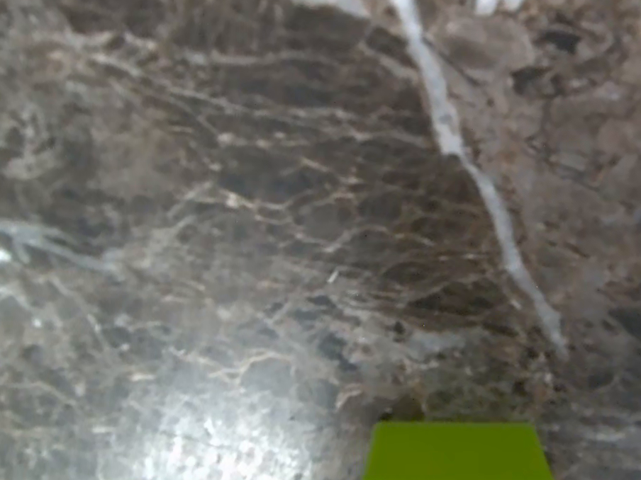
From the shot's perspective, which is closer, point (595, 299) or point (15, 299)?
point (595, 299)

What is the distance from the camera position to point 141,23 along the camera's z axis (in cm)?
9.2

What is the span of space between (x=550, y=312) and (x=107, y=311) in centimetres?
8.3

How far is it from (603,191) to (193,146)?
0.242 feet

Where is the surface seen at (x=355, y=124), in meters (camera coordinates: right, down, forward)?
(0.007, -0.019, 0.086)

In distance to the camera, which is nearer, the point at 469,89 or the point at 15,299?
the point at 469,89

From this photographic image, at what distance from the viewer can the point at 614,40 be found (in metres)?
0.07

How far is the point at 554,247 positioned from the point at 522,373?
2.4cm

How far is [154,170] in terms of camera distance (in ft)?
0.31

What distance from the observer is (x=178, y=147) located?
0.308 feet

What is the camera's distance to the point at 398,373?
0.09 metres

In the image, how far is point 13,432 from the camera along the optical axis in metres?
0.11

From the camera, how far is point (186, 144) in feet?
0.31

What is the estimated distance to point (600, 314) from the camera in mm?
81

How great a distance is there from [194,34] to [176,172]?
22mm

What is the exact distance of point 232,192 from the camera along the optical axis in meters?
0.09

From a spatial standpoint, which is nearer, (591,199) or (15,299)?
(591,199)

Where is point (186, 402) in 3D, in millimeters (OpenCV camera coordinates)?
(-24, 29, 102)

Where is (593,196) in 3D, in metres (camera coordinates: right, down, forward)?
(0.049, -0.008, 0.078)

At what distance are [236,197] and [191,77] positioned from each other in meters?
0.02

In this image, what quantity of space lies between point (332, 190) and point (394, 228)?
0.042 ft
